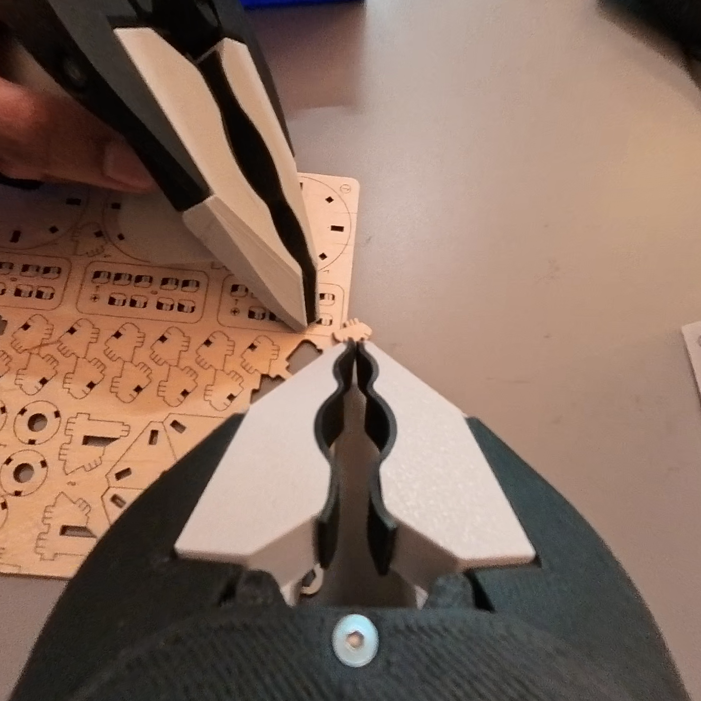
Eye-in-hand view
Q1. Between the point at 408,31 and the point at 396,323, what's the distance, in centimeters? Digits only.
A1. 17.6

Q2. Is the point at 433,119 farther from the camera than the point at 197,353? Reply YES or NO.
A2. YES.

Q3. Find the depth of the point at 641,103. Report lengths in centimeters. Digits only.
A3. 21.8

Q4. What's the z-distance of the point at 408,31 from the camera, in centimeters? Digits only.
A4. 22.9

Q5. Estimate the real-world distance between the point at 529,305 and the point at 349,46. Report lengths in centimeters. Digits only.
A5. 17.5

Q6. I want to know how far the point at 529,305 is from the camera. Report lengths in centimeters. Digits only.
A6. 18.0

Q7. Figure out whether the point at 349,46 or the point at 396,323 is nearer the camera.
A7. point at 396,323

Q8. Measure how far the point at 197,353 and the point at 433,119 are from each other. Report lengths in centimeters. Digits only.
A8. 17.1

